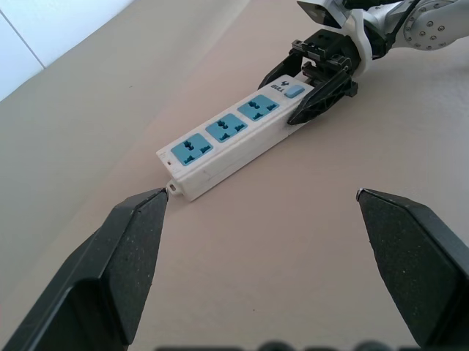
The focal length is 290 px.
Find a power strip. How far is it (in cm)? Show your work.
Pixel: (223, 144)
Endpoints: (171, 178), (312, 88)
Size in pixels = sqrt((312 - 171)**2 + (178 - 88)**2) = 167 px
Physical size ~ 17.2 cm
Depth = focal length * physical size / size in pixels = 290 * 17.2 / 167 = 29.9 cm
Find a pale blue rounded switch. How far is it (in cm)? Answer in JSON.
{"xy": [297, 89], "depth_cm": 30.8}
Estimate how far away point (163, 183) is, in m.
0.325
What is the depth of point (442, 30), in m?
0.306
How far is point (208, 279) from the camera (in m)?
0.243
